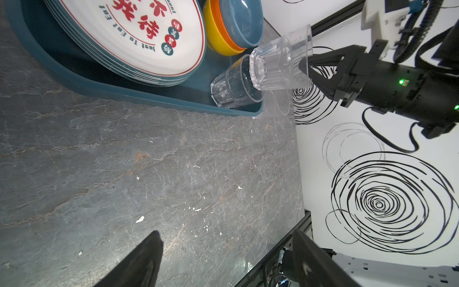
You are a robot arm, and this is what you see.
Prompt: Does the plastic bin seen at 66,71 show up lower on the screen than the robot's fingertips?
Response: No.

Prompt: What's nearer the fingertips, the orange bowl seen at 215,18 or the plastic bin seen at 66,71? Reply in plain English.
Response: The plastic bin sits closer.

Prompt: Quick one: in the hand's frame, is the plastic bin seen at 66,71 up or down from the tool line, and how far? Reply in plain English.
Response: The up/down offset of the plastic bin seen at 66,71 from the tool axis, in the end effector's frame, is 3.2 inches up.

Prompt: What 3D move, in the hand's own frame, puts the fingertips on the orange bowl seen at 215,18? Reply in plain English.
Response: You'd move 0.6 inches to the left, 5.9 inches up and 11.1 inches forward.

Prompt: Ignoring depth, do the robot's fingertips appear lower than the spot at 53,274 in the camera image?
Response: No.

